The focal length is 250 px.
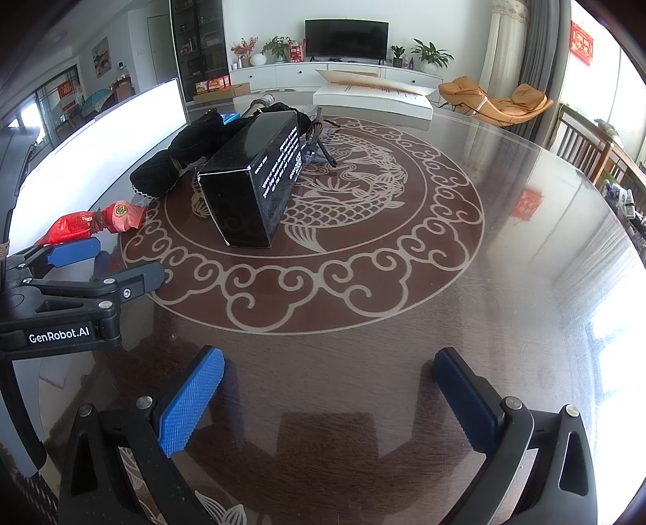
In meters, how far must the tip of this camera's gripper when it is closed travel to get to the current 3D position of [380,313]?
0.032

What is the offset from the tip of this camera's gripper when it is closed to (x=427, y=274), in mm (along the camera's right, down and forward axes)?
(61, -39, 16)

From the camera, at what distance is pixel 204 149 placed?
0.189m

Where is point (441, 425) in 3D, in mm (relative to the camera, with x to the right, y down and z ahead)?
(55, 70, 94)

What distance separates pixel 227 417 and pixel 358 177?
0.671ft

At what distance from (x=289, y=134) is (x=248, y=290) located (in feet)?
0.373

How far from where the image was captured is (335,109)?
0.341 metres

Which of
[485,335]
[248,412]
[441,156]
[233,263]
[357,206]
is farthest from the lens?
[441,156]

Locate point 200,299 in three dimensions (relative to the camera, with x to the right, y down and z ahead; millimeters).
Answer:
(-76, 13, 135)

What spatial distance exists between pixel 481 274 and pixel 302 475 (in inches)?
6.22

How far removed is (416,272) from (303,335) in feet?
0.254

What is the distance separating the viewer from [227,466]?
8.3 centimetres

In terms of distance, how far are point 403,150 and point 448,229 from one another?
133 millimetres

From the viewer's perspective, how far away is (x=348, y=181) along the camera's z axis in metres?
0.204

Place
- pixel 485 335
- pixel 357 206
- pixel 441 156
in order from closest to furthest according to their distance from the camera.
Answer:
pixel 485 335 → pixel 357 206 → pixel 441 156

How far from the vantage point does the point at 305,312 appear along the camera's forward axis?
0.429 feet

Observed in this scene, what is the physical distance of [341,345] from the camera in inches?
4.73

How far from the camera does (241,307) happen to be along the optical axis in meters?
0.132

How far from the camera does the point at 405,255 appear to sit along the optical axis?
0.154m

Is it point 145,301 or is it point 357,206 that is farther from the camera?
point 357,206

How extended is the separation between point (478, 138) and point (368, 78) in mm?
231

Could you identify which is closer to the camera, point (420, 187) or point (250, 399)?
point (250, 399)

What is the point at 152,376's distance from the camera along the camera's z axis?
0.105 metres

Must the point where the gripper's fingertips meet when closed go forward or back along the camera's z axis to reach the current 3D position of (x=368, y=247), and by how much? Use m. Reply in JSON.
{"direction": "forward", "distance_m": 0.028}

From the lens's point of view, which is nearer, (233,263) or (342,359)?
(342,359)

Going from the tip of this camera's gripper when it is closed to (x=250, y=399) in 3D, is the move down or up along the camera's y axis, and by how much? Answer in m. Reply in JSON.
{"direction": "down", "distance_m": 0.021}

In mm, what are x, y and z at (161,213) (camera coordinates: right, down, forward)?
(-152, -58, 186)
